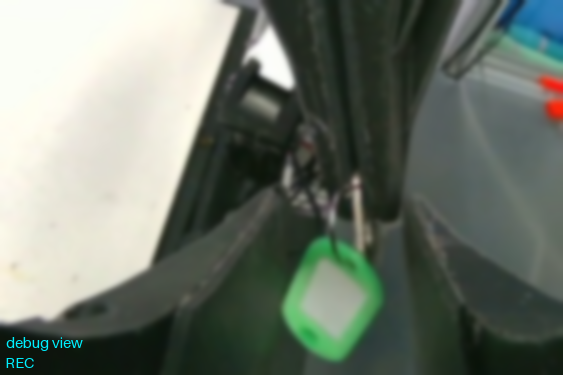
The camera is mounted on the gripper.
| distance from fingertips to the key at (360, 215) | 1.9 centimeters |
